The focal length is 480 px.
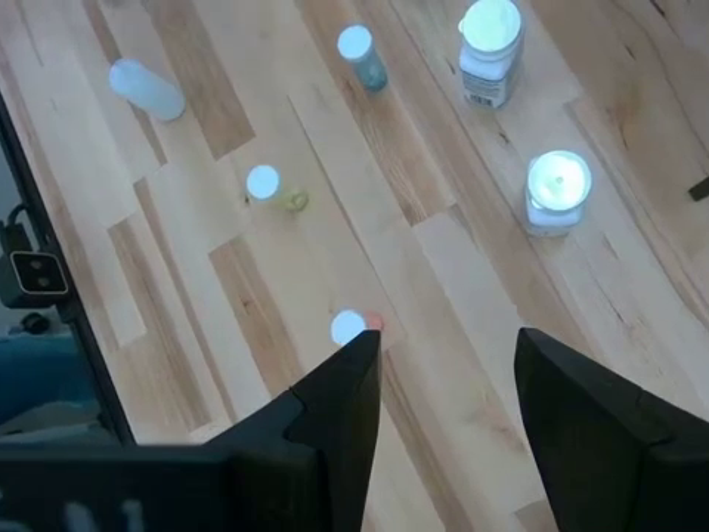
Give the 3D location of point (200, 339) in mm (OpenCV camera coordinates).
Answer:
(-140, 67, 455)

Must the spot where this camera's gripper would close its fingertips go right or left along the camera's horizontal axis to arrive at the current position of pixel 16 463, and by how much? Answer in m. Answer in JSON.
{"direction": "left", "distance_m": 0.047}

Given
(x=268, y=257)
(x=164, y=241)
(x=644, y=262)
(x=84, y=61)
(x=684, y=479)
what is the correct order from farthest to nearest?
(x=84, y=61) > (x=164, y=241) > (x=268, y=257) > (x=644, y=262) > (x=684, y=479)

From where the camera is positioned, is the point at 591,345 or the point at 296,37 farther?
the point at 296,37

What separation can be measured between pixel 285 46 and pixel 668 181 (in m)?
0.352

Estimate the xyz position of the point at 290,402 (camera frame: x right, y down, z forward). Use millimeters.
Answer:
(-9, 20, 71)

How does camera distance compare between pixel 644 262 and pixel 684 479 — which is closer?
pixel 684 479

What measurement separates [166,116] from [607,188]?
1.320 feet

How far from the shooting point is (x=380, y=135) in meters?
0.419

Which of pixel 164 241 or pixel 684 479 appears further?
pixel 164 241

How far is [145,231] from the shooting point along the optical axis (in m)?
0.483

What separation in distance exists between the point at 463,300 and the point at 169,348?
0.907ft

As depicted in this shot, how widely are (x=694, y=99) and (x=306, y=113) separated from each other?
321mm

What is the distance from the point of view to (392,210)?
0.410m

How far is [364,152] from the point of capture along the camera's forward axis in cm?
42.2

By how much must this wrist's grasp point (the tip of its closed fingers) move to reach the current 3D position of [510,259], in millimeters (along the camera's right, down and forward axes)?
(104, -25, 269)

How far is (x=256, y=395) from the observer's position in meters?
0.434

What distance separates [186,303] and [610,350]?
37.1 cm

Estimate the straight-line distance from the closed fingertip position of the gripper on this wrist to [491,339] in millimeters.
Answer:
285

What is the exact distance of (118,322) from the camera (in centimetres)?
48.3

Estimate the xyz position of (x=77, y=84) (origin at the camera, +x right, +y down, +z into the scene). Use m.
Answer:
(-0.283, -0.187, 0.524)

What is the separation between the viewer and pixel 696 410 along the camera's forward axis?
0.325 meters

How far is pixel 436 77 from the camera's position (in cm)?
40.7

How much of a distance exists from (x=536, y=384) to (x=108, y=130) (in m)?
0.528

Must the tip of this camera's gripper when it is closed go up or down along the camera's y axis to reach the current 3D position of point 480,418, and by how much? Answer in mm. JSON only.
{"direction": "down", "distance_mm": 103}

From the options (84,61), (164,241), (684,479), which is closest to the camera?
(684,479)

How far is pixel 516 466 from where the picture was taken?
36.1cm
